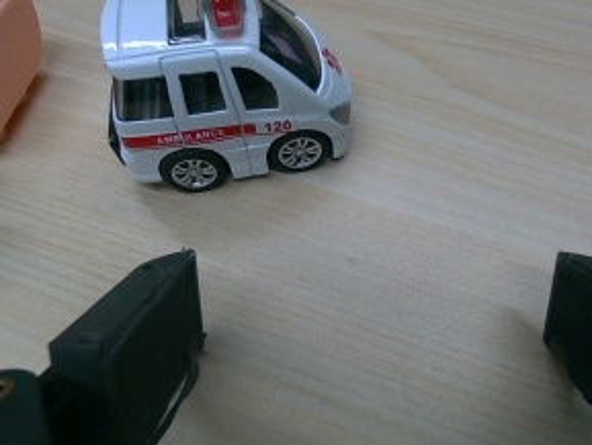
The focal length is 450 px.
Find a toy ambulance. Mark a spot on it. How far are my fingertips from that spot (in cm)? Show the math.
Where the fingertips would meet: pixel (370, 271), depth ≈ 11.2 cm
Toy ambulance: pixel (232, 105), depth ≈ 10.4 cm
Ahead = object depth - fingertip depth = 10.4 - 11.2 = -0.8 cm
Right of the fingertips ≈ -3.3 cm
Down from the fingertips ≈ -3.9 cm
Distance = √(ahead² + right² + down²) = √((-0.8)² + (-3.3)² + (-3.9)²) = 5.2 cm
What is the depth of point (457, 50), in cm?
15.2
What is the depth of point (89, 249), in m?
0.115
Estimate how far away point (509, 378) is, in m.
0.098
